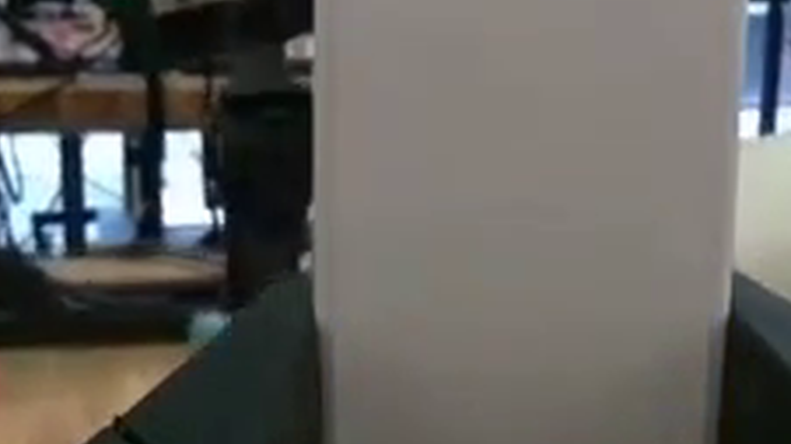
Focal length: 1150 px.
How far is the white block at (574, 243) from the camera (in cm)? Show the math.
Real size ≈ 3.5 cm
Edges: (317, 238), (729, 247)
Size in the image = sqrt((729 - 317)^2 + (247 - 238)^2) = 412 px
Distance from the camera = focal length * real size / size in the image = 1150 * 3.5 / 412 = 9.8 cm
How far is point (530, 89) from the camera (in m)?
0.094
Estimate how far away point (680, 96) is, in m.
0.094
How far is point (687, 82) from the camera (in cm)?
9.3
